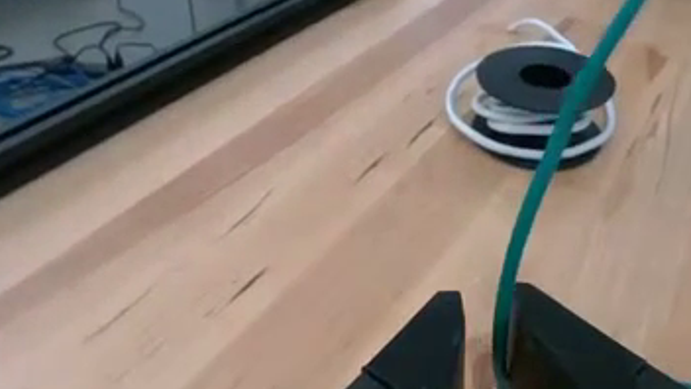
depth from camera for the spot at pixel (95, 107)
About 12.7 in.
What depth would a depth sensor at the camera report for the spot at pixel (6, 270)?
About 10.3 in.
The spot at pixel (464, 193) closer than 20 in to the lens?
Yep.
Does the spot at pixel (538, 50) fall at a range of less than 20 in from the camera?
Yep.
